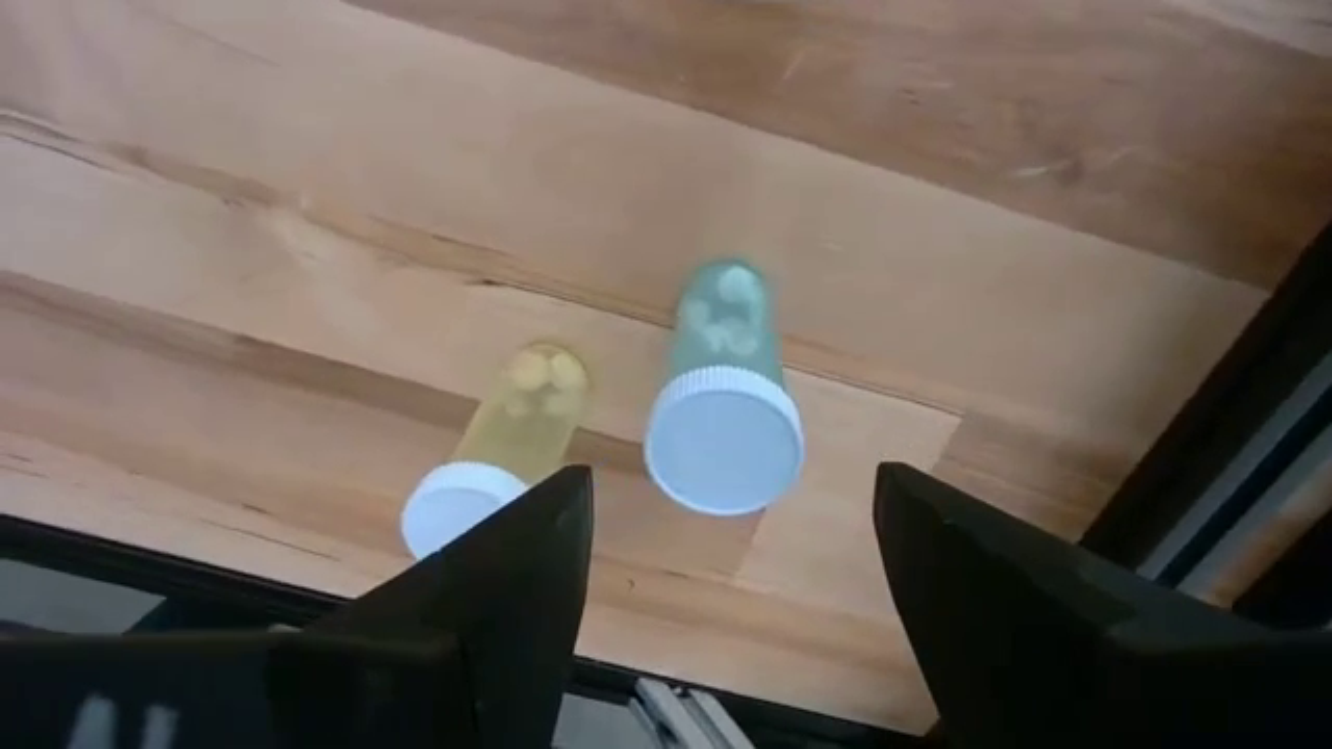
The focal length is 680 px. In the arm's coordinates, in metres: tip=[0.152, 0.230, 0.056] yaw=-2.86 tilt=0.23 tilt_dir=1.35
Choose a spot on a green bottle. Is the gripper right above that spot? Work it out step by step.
Green bottle: at (723, 396)
Spot straight below the gripper: (745, 476)
Error right in the image ≈ -0.004 m
Error up in the image ≈ 0.015 m
Image right, in the arm's axes = (cos(yaw), sin(yaw)) = (cos(-2.86), sin(-2.86)) = (-0.961, -0.278)
Image up, in the arm's axes = (-sin(yaw), cos(yaw)) = (0.278, -0.961)
Move = error right × image right + error up × image up = -0.004 × (-0.961, -0.278) + 0.015 × (0.278, -0.961) = (0.008, -0.013) m
New position = tip + move = (0.152, 0.230) + (0.008, -0.013) = (0.160, 0.217) m
Distance to move = √(0.008² + (-0.013)²) = 0.015 m
Lined up (within 0.02 m)? 0.015 < 0.02, so yes
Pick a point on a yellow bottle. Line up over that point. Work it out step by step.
Yellow bottle: at (502, 446)
Spot straight below the gripper: (745, 476)
Error right in the image ≈ -0.049 m
Error up in the image ≈ -0.012 m, ignoring height (the point only appears above the landing spot because of the viewpoint)
Image right, in the arm's axes = (cos(yaw), sin(yaw)) = (cos(-2.86), sin(-2.86)) = (-0.961, -0.278)
Image up, in the arm's axes = (-sin(yaw), cos(yaw)) = (0.278, -0.961)
Move = error right × image right + error up × image up = -0.049 × (-0.961, -0.278) + (-0.012) × (0.278, -0.961) = (0.044, 0.025) m
New position = tip + move = (0.152, 0.230) + (0.044, 0.025) = (0.196, 0.255) m
Distance to move = √(0.044² + 0.025²) = 0.051 m
Lined up already (within 0.02 m)? 0.051 ≥ 0.02, so no
